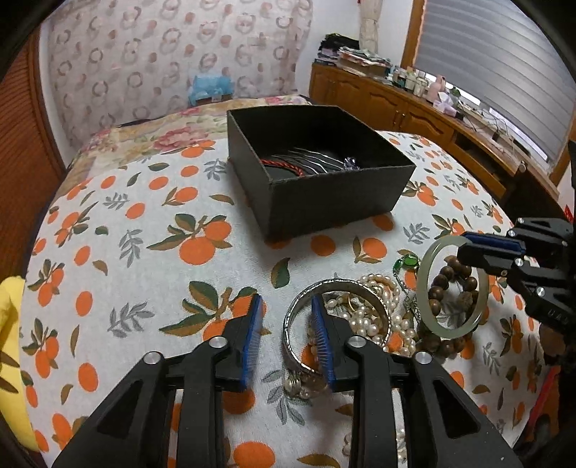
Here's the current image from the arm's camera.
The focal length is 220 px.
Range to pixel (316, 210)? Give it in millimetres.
Estimated at 148 millimetres.
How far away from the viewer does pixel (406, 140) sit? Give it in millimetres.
326 millimetres or so.
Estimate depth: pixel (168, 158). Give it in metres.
0.214 metres or so.
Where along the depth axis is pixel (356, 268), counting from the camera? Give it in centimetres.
Close to 15.6 centimetres.
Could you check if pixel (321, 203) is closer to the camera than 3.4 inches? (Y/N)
N
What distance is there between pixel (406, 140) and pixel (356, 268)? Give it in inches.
Best guess: 12.3 inches.
